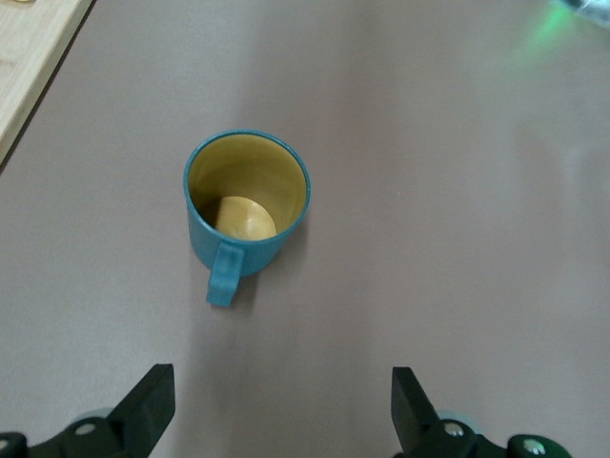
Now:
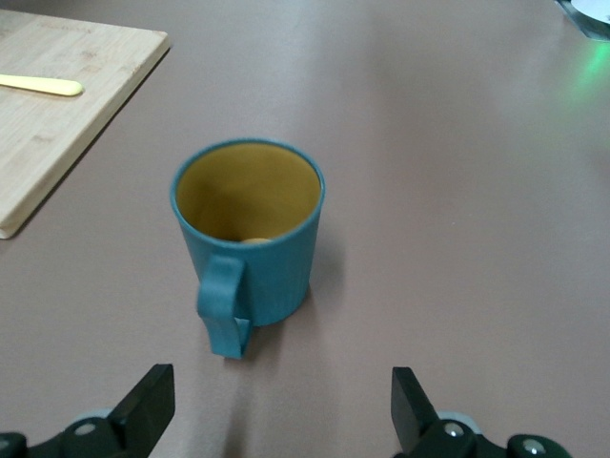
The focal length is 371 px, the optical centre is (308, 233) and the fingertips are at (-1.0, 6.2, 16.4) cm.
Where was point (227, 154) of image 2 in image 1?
[228, 141]
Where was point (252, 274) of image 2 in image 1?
[247, 255]
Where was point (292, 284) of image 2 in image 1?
[273, 254]
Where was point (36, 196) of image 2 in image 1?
[11, 134]
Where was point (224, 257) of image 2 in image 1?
[229, 246]
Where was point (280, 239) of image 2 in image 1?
[276, 237]
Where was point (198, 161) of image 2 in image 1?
[205, 147]
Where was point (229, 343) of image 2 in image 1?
[223, 300]
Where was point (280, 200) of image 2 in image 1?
[266, 178]
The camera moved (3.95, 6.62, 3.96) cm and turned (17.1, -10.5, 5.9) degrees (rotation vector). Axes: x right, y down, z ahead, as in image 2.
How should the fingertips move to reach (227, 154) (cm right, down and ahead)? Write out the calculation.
Match in image 1: (228, 141)
Lens distortion: small
With the camera's turn undone = (228, 141) rotated by (-17.1, 10.5, -5.9) degrees = (296, 259)
Parallax in y = 259 - 154 = 105 px
Pixels from centre = 259 - 233 = 26 px
Depth = (focal length * move down - pixels from centre * move ahead) / parallax = (371 * 6.62 - 26 * 3.96) / 105 = (2456.02 - 102.96) / 105 = 2353.06 / 105 = 22.4 cm
Right of the camera = (x - centre x) * depth / focal length = (227 - 308) * 22.4 / 371 = -4.9 cm
Down from the camera = (y - centre y) * depth / focal length = (154 - 233) * 22.4 / 371 = -4.8 cm
Offset = (right, down, depth) - fingertips = (-4.9, -4.8, 22.4) - (-1.0, 6.2, 16.4) = (-3.9, -11.0, 6.0) cm
Between the fingers? no
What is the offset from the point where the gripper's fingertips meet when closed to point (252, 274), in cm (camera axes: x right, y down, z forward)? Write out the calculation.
Match in image 1: (247, 255)
Lens distortion: small
With the camera's turn undone = (247, 255) rotated by (-17.1, 10.5, -5.9) degrees = (323, 374)
Parallax in y = 374 - 274 = 100 px
Pixels from centre = 374 - 233 = 141 px
Depth = (focal length * move down - pixels from centre * move ahead) / parallax = (371 * 6.62 - 141 * 3.96) / 100 = (2456.02 - 558.36) / 100 = 1897.66 / 100 = 19.0 cm
Right of the camera = (x - centre x) * depth / focal length = (252 - 308) * 19.0 / 371 = -2.9 cm
Down from the camera = (y - centre y) * depth / focal length = (274 - 233) * 19.0 / 371 = 2.1 cm
Offset = (right, down, depth) - fingertips = (-2.9, 2.1, 19.0) - (-1.0, 6.2, 16.4) = (-1.9, -4.1, 2.6) cm
Between the fingers? no
